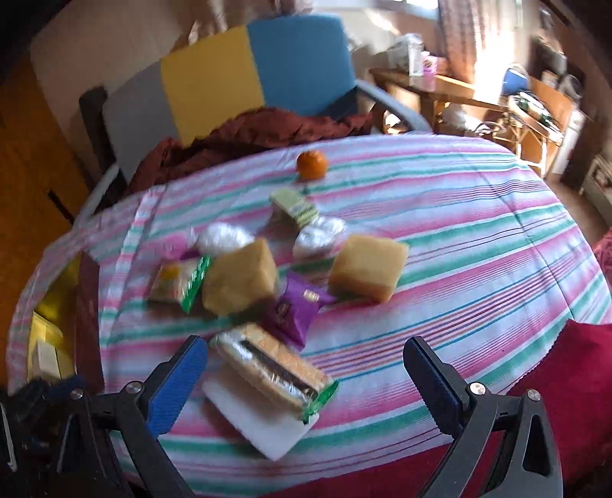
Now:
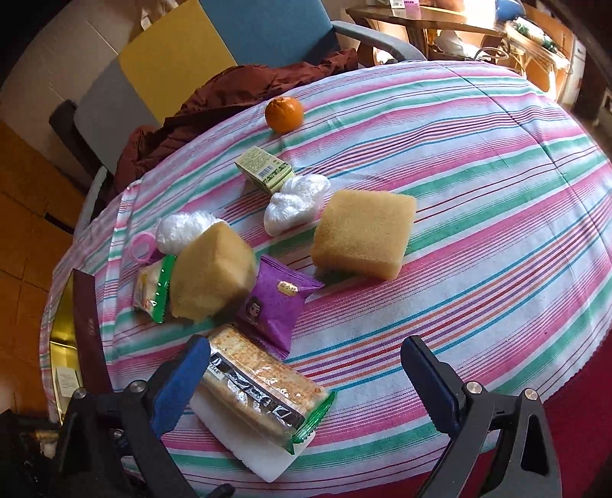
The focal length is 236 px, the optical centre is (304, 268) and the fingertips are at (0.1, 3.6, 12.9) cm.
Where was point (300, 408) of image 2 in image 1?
[315, 386]
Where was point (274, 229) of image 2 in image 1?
[302, 253]
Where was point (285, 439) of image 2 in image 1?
[301, 411]
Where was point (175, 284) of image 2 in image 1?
[212, 281]
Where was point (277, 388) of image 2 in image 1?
[295, 371]
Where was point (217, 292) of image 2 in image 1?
[248, 294]
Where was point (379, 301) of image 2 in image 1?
[374, 317]
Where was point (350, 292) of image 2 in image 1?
[353, 308]
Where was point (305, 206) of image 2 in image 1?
[328, 241]
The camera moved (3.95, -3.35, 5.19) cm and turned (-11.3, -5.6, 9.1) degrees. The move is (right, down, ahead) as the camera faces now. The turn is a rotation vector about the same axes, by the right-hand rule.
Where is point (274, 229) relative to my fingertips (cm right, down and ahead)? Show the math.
Same point in image 1: (302, 253)
Lens distortion: small
With the camera's turn undone = (302, 253) rotated by (11.3, 5.6, -9.1) degrees = (319, 204)
Shift in x = 319 - 274 = 45 px
Pixels from centre = 319 - 304 = 15 px
Depth = (focal length × move right - pixels from centre × move ahead) / shift = (236 × 3.95 - 15 × 5.19) / 45 = (932.2 - 77.85) / 45 = 854.35 / 45 = 19.0 cm
Right of the camera = (x - centre x) × depth / focal length = (274 - 304) × 19.0 / 236 = -2.4 cm
Down from the camera = (y - centre y) × depth / focal length = (229 - 268) × 19.0 / 236 = -3.1 cm
Offset = (right, down, depth) - fingertips = (-2.4, -3.1, 19.0) - (0.1, 3.6, 12.9) = (-2.5, -6.7, 6.1) cm
Between the fingers? no
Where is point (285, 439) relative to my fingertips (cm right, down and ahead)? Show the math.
Same point in image 1: (301, 411)
Lens distortion: too large to triangulate
Estimated depth ≈ 11.5 cm
Right of the camera ≈ -1.2 cm
Down from the camera ≈ 10.3 cm
Offset = (right, down, depth) - fingertips = (-1.2, 10.3, 11.5) - (0.1, 3.6, 12.9) = (-1.3, 6.7, -1.4) cm
Between the fingers? no
